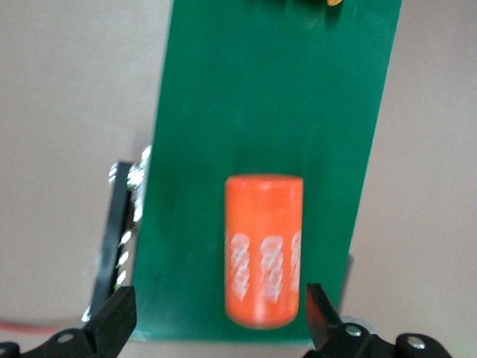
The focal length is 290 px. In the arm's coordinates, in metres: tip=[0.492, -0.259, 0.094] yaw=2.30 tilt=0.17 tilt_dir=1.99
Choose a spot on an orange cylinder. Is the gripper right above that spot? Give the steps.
Orange cylinder: at (264, 203)
Where the gripper would land: (217, 266)
Offset right in the picture ≈ 0.023 m
Offset up in the picture ≈ 0.051 m
Picture right, in the arm's axes = (cos(yaw), sin(yaw)) = (cos(2.30), sin(2.30)) = (-0.666, 0.746)
Picture up, in the arm's axes = (-sin(yaw), cos(yaw)) = (-0.746, -0.666)
Move = offset right * picture right + offset up * picture up = 0.023 * (-0.666, 0.746) + 0.051 * (-0.746, -0.666) = (-0.053, -0.017) m
Target = tip + move = (0.492, -0.259) + (-0.053, -0.017) = (0.439, -0.276) m
Distance to move = sqrt((-0.053)^2 + (-0.017)^2) = 0.056 m
Lined up (within 0.02 m)? 0.056 >= 0.02, so no
